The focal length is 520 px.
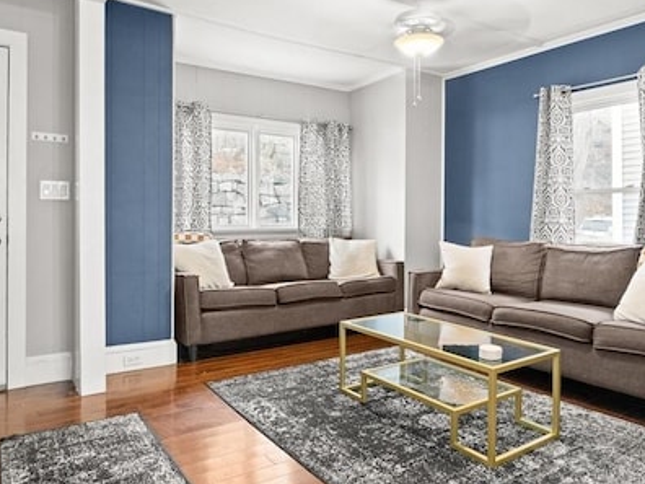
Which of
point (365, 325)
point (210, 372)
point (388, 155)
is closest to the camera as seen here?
point (365, 325)

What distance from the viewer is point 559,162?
13.6 ft

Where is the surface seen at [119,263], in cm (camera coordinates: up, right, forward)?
(-14, -138, 364)

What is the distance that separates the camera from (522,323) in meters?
3.33

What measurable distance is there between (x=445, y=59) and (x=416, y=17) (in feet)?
4.87

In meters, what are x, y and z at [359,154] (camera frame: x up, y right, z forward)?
(0.98, 0.42, 5.77)

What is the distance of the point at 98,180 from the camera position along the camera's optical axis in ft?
10.6

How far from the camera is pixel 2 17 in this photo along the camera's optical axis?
3.25m

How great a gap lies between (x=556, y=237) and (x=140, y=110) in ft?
11.0

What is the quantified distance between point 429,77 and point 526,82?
1091mm

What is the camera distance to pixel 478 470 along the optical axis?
83.3 inches

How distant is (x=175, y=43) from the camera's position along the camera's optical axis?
419 centimetres

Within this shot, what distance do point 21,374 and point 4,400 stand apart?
9.7 inches

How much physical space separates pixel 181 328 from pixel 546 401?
2507 millimetres

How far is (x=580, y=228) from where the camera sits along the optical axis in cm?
417

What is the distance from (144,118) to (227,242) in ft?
4.95

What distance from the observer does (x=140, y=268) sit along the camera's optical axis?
147 inches

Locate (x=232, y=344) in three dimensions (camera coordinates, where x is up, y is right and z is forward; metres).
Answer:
(-0.84, -0.73, 4.30)

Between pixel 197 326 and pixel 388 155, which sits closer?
pixel 197 326

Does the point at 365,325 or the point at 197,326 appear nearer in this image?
the point at 365,325

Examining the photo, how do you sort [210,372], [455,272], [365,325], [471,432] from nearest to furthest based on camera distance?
[471,432]
[365,325]
[210,372]
[455,272]

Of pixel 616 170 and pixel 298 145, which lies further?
pixel 298 145

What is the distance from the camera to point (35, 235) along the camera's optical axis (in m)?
3.40
